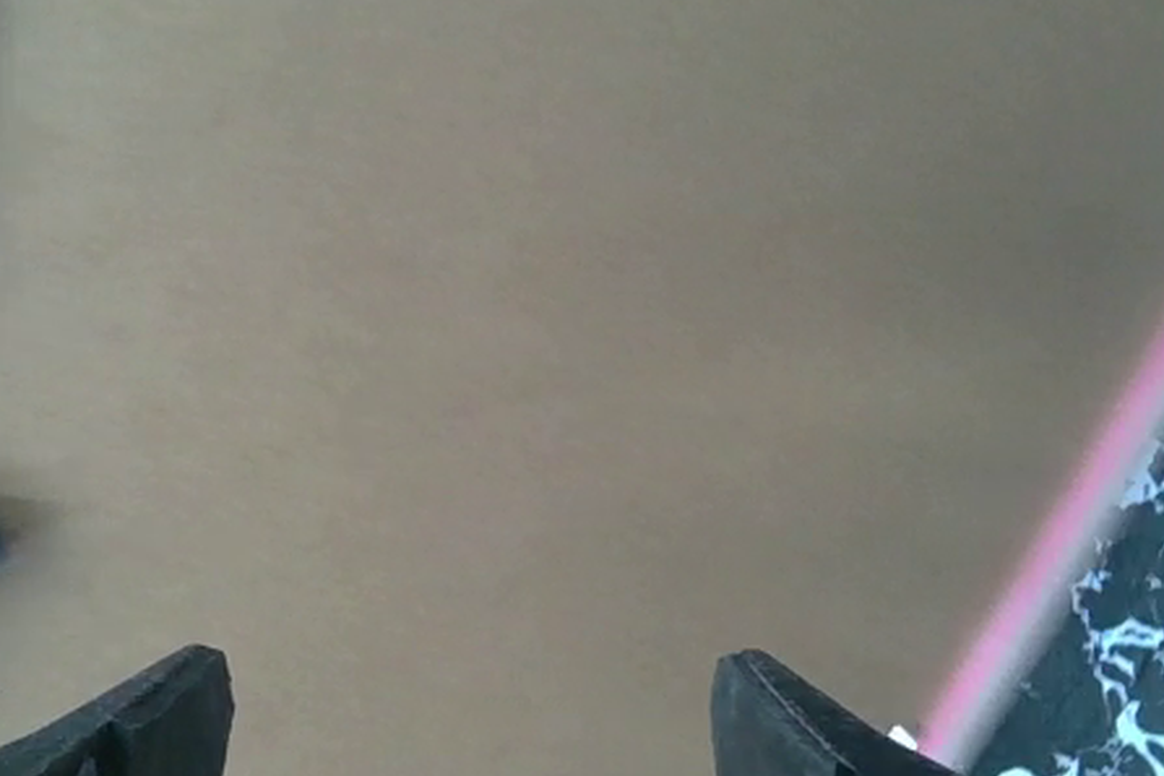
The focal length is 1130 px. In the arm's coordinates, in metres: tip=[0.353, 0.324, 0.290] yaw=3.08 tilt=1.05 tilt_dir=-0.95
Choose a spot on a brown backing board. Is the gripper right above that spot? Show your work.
Brown backing board: pixel (563, 264)
Going straight down, the gripper lands at: (1154, 513)
Error right in the image ~ -0.064 m
Error up in the image ~ 0.063 m
Image right, in the arm's axes = (cos(yaw), sin(yaw)) = (cos(3.08), sin(3.08)) = (-0.998, 0.062)
Image up, in the arm's axes = (-sin(yaw), cos(yaw)) = (-0.062, -0.998)
Move = error right * image right + error up * image up = -0.064 * (-0.998, 0.062) + 0.063 * (-0.062, -0.998) = (0.060, -0.067) m
New position = tip + move = (0.353, 0.324) + (0.060, -0.067) = (0.413, 0.257) m
Length of the move = sqrt(0.060**2 + (-0.067)**2) = 0.090 m
Lined up (within 0.02 m)? 0.090 >= 0.02, so no
